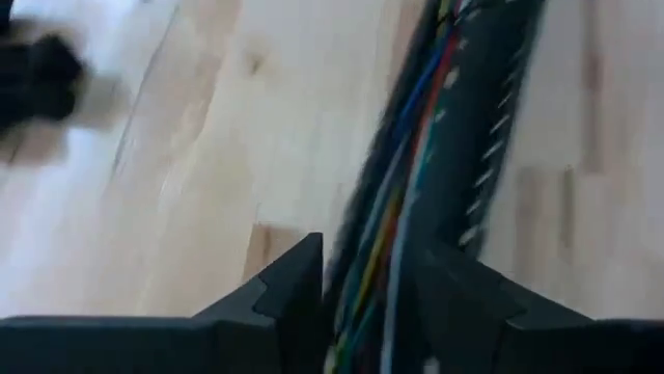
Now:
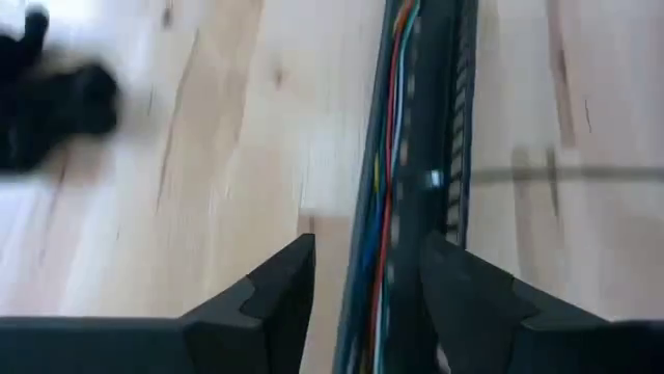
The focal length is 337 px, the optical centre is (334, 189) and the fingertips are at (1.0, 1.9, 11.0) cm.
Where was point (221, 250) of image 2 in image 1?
[165, 256]
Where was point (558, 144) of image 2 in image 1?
[578, 169]
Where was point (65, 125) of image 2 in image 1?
[24, 103]
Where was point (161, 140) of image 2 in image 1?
[119, 127]
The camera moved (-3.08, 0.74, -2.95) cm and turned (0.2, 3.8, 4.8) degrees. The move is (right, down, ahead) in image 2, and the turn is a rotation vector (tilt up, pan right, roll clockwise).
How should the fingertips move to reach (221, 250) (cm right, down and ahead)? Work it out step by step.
In image 1: (165, 256)
Lens distortion: small
Without the rotation = (165, 256) rotated by (-0.2, -3.8, -4.8) degrees = (142, 275)
Parallax in x = 142 − 221 = -79 px
Pixels from centre = 142 − 334 = -192 px
Depth = (focal length × move right − pixels from centre × move ahead) ÷ parallax = (337 × (-3.08) − (-192) × (-2.95)) ÷ (-79) = (-1037.96 − 566.4) ÷ (-79) = -1604.36 ÷ (-79) = 20.3 cm
Right of the camera = (x − centre x) × depth ÷ focal length = (221 − 334) × 20.3 ÷ 337 = -6.8 cm
Down from the camera = (y − centre y) × depth ÷ focal length = (250 − 189) × 20.3 ÷ 337 = 3.7 cm
From the fingertips = (right, down, depth) − fingertips = (-6.8, 3.7, 20.3) − (1.0, 1.9, 11.0) = (-7.8, 1.8, 9.3) cm
Would closing now pinch that exact spot? no
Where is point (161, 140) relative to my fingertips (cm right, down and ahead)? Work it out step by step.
In image 1: (119, 127)
Lens distortion: small
Without the rotation = (119, 127) rotated by (-0.2, -3.8, -4.8) degrees = (82, 145)
Parallax in x = 82 − 161 = -79 px
Pixels from centre = 82 − 334 = -252 px
Depth = (focal length × move right − pixels from centre × move ahead) ÷ parallax = (337 × (-3.08) − (-252) × (-2.95)) ÷ (-79) = (-1037.96 − 743.4) ÷ (-79) = -1781.36 ÷ (-79) = 22.5 cm
Right of the camera ≈ -11.7 cm
Down from the camera ≈ -3.3 cm
From the fingertips = (right, down, depth) − fingertips = (-11.7, -3.3, 22.5) − (1.0, 1.9, 11.0) = (-12.7, -5.2, 11.5) cm
Would closing now pinch that exact spot? no
